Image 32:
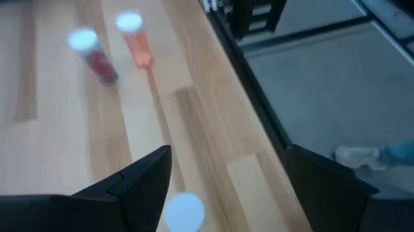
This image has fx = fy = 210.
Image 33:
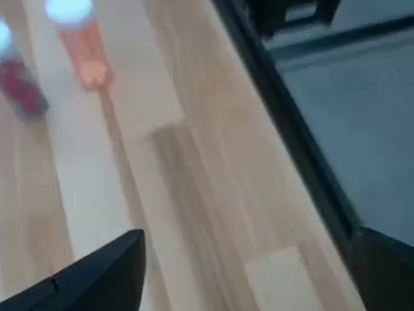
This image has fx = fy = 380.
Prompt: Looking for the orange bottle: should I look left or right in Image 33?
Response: left

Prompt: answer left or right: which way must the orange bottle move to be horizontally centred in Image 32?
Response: right

